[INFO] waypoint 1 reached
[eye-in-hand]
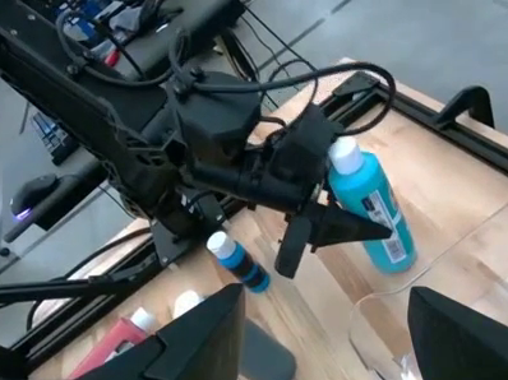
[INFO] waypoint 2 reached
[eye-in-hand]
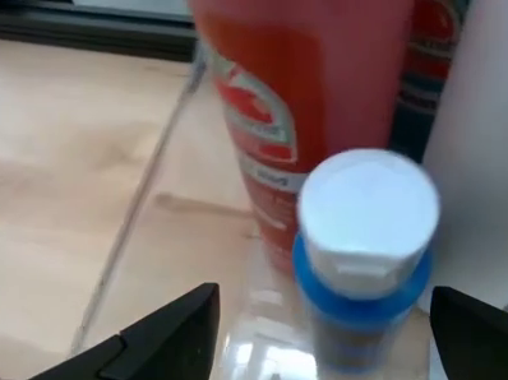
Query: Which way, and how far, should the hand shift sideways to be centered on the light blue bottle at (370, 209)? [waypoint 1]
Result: 6.7 cm right.
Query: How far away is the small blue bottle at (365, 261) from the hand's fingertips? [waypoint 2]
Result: 3.5 cm.
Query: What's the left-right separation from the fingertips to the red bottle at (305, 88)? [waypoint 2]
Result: 0.7 cm left.
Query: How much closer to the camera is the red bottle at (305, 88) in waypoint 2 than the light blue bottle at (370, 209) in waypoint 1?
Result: 31.0 cm.
